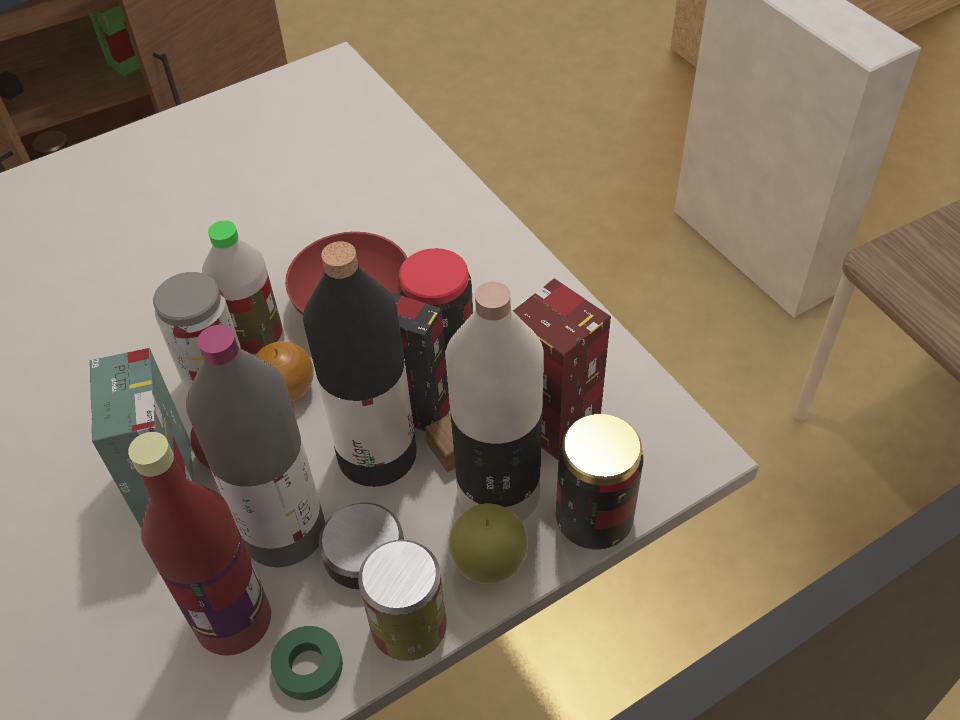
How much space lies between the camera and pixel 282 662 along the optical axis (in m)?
0.979

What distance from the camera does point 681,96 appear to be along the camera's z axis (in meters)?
2.871

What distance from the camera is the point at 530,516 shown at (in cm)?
109.1

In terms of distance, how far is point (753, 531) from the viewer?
79.30 inches

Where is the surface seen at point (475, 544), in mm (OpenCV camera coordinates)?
(-4, 177, 996)

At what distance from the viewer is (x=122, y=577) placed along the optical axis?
106.1 centimetres

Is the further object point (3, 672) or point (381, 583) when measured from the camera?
point (3, 672)

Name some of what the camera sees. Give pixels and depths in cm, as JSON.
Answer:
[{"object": "box", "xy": [132, 413], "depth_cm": 98.7}, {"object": "bottle", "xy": [360, 370], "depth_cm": 96.5}]

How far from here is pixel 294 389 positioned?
1158 mm

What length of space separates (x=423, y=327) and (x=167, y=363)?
0.378 metres

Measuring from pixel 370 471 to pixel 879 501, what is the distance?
132.1 cm

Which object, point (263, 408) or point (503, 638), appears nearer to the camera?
point (263, 408)

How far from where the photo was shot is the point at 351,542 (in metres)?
1.039

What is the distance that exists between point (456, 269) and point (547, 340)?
0.210 meters

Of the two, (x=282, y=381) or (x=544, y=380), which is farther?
(x=544, y=380)

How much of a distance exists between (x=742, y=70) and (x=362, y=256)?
1162 millimetres

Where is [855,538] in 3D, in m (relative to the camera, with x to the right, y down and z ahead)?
(0.722, 0.343, 1.998)

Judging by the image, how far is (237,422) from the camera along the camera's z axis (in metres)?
0.877
